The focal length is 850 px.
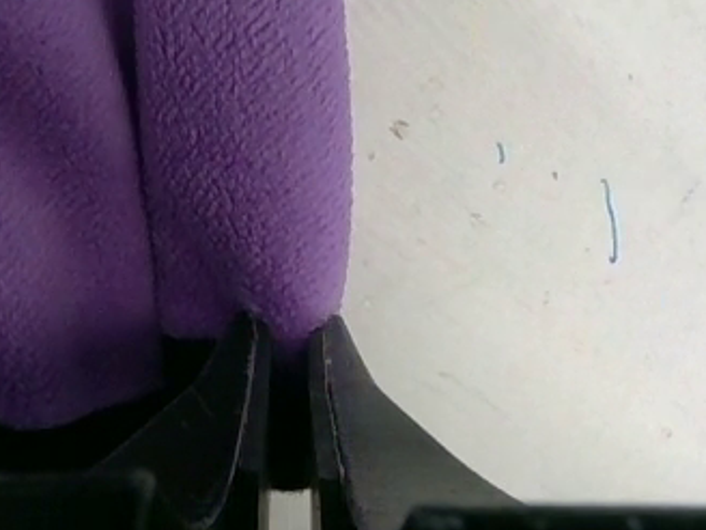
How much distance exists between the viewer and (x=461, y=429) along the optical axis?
0.721 ft

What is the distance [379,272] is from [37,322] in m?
0.086

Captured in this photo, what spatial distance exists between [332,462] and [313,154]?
6.1 cm

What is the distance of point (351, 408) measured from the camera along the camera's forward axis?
0.101 m

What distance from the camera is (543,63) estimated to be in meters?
0.215

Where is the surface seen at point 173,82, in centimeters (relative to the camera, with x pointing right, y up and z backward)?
(-2.8, 2.8, -12.9)

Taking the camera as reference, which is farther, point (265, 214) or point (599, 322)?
point (599, 322)

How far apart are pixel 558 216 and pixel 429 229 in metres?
0.042

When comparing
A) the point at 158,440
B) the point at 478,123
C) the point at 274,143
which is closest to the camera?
the point at 158,440

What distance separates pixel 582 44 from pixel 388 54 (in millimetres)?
60

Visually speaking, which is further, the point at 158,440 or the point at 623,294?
the point at 623,294

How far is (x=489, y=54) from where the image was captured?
20.5 centimetres

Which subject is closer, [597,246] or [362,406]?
[362,406]

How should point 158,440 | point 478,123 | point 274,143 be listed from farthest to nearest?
point 478,123 → point 274,143 → point 158,440

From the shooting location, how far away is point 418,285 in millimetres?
205

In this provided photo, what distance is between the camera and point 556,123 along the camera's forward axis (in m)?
0.220

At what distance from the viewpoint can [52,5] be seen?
0.125 metres

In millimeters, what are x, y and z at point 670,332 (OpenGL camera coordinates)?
(94, -20, -257)

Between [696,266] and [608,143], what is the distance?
0.055 meters

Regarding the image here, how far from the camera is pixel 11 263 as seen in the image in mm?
131

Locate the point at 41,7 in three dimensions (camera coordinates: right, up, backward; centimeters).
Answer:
(-4.7, 3.9, -12.4)

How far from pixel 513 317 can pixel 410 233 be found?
0.041m

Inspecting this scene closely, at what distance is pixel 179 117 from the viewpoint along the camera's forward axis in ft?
0.427
